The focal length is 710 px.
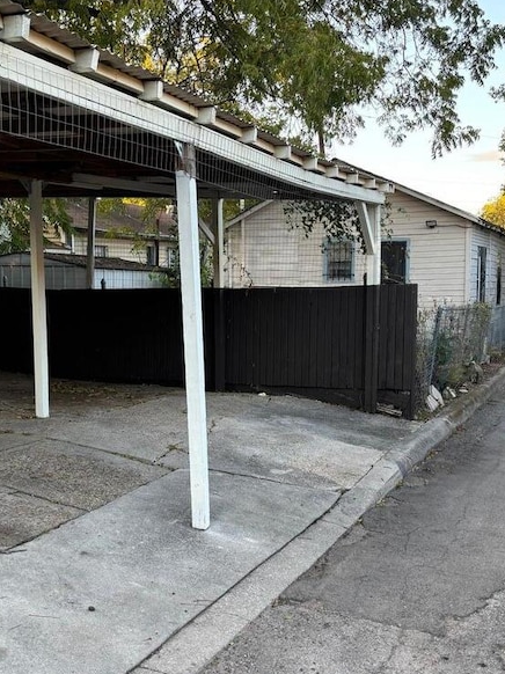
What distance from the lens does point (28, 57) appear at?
355 cm

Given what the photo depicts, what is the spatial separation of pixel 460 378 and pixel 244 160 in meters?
7.37

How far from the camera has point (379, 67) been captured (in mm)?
12727

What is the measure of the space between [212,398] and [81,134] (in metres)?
5.02

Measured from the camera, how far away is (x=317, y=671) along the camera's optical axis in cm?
329

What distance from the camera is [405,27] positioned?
46.8ft

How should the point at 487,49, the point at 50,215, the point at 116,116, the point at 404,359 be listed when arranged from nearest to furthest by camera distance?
1. the point at 116,116
2. the point at 404,359
3. the point at 487,49
4. the point at 50,215

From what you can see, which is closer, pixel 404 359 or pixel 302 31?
pixel 404 359

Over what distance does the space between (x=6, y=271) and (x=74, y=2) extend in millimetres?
7735

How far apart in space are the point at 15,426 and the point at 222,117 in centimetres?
401

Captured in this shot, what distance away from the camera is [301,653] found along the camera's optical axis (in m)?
3.45

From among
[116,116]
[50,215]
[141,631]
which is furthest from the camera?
[50,215]

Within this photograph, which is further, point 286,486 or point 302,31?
point 302,31

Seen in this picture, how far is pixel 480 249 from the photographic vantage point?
1923 cm

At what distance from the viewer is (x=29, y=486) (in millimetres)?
5383

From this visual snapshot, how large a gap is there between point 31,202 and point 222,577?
5536 mm

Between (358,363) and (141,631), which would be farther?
(358,363)

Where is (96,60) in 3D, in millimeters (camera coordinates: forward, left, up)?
(3864, 829, 1466)

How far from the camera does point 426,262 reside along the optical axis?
18.3 metres

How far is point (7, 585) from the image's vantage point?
3810mm

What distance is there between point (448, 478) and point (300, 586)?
3.11 metres

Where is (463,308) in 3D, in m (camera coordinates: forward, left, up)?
(12.16, -3.61, 0.48)

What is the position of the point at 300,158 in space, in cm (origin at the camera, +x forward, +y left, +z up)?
(669, -45, 166)
